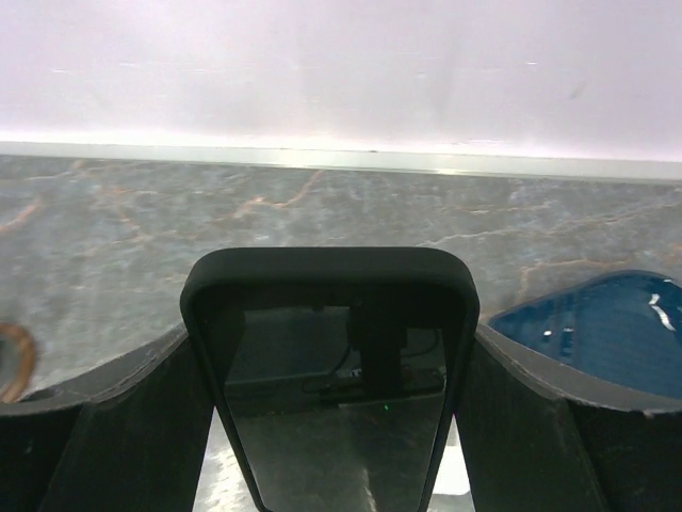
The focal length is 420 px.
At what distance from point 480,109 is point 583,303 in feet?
0.66

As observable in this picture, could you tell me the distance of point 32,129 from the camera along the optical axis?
0.52 m

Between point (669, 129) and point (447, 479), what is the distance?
37.9 centimetres

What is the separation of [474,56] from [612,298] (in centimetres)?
23.3

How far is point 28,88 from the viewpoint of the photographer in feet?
1.49

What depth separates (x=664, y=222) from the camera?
0.39 metres

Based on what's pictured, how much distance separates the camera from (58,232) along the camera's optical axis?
473mm

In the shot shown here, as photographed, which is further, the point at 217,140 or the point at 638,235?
the point at 217,140

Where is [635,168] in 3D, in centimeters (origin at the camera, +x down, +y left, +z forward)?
(-9.3, -30.9, 43.0)

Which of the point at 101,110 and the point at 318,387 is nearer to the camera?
the point at 318,387

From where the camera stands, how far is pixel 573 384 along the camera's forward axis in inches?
3.11

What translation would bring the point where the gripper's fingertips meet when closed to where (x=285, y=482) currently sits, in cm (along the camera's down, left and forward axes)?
(6.9, 2.0, 1.6)

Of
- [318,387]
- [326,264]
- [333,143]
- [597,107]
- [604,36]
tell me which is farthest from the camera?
[333,143]

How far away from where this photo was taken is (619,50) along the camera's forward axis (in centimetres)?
32.5

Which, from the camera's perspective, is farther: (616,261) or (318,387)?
(616,261)

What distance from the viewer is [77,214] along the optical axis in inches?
18.86

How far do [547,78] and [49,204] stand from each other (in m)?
0.55

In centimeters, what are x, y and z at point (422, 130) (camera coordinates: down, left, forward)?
(-13.3, -8.8, 43.7)

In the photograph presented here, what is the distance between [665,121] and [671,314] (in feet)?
0.59

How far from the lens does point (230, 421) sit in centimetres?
13.4

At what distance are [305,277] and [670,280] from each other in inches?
14.69

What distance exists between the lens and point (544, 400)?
7.2 centimetres

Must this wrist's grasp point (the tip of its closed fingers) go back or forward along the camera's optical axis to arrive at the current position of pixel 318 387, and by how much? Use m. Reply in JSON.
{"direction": "back", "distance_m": 0.025}

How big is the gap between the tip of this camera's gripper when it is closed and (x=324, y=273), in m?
0.05

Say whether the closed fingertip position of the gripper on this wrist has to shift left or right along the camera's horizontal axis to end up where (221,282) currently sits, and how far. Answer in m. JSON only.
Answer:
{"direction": "left", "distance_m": 0.026}

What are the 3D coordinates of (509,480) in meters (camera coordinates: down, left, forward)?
(0.048, -0.036, 0.088)

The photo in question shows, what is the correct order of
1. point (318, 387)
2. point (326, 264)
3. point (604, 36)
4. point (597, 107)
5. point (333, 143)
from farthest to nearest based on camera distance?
point (333, 143) → point (597, 107) → point (604, 36) → point (318, 387) → point (326, 264)
